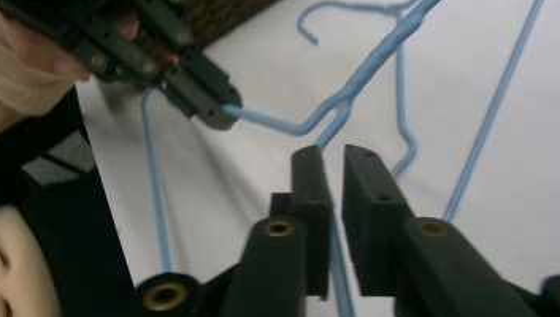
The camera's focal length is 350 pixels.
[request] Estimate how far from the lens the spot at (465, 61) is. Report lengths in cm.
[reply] About 24.4 centimeters.
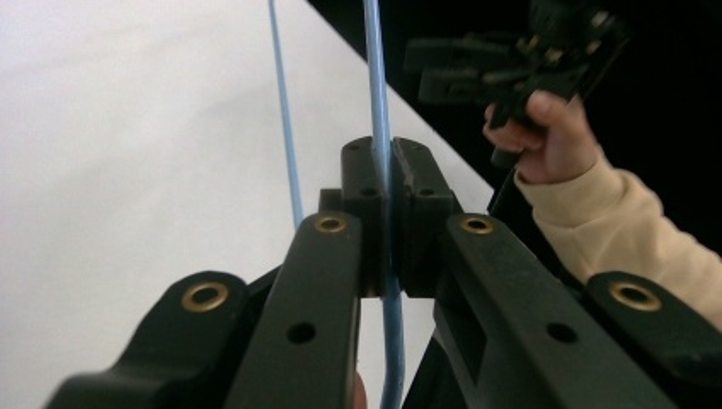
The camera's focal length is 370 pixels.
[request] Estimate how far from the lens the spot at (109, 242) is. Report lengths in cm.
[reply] About 23.0 centimeters.
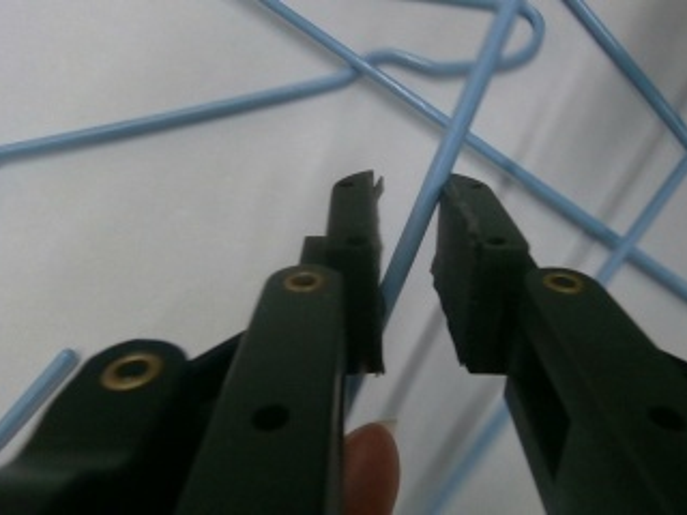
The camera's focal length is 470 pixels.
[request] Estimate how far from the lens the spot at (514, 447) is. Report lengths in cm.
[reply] About 13.9 centimeters.
